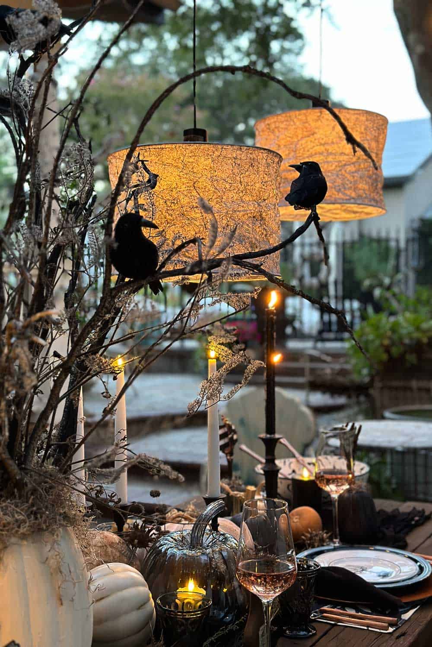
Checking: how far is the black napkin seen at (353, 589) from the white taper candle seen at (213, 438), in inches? Around 13.3 inches.
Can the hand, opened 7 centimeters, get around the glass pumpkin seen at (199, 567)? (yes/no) No.
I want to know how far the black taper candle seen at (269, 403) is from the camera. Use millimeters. Around 2142 millimeters.
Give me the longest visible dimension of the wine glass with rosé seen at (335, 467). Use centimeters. Around 22.7 centimeters.
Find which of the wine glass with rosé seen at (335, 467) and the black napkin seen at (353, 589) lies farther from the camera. The wine glass with rosé.
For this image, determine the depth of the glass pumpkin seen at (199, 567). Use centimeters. Around 164.9 centimeters.
